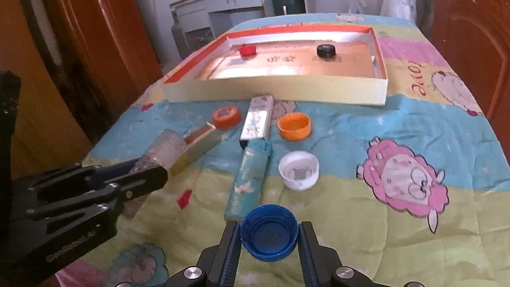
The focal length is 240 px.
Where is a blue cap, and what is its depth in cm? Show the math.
Location: (270, 230)
Opposite edges: (269, 204), (269, 262)
Size in the image = 262 - 204 = 58 px
Real size ≈ 3.0 cm
Depth = focal length · real size / size in the image = 240 · 3.0 / 58 = 12.4 cm
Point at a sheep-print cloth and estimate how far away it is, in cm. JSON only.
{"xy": [413, 195], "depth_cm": 15.3}
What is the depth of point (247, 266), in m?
0.142
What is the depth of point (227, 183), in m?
0.194
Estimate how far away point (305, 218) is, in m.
0.158
